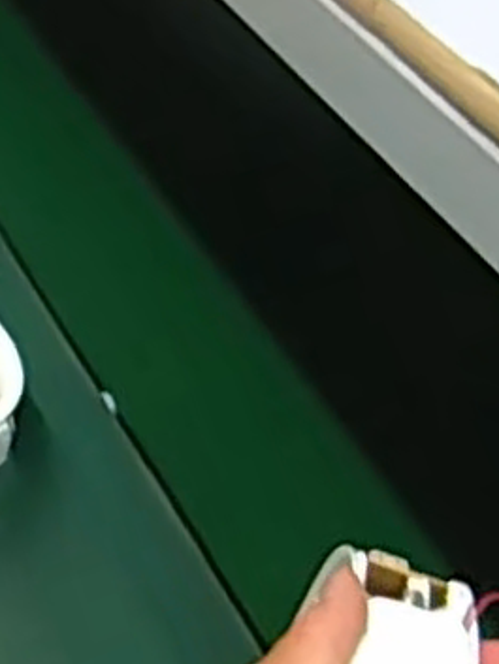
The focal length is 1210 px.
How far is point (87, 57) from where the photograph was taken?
1.12m

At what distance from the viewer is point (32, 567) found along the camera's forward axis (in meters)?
0.84

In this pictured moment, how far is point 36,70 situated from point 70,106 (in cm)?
6.1

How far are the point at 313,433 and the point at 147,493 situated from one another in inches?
6.62

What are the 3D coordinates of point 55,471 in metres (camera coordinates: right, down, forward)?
(-0.137, 0.097, 0.870)

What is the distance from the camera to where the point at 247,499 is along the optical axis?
37.62 inches

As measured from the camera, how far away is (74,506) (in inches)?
33.80

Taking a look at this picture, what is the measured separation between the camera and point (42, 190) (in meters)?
1.08

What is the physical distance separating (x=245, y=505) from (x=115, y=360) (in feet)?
0.52

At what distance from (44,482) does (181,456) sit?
0.14 m

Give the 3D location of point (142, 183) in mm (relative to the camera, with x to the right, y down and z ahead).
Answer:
(-94, -130, 1056)

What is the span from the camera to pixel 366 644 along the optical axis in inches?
16.03

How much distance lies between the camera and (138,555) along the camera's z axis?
2.734 ft

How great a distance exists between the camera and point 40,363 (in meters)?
0.91

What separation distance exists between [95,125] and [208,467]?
335mm

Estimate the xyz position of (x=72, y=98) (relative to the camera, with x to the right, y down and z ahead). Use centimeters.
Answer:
(-16.5, -21.7, 111.0)

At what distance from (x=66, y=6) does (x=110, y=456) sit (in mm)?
531

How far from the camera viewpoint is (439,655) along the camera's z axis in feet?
1.36
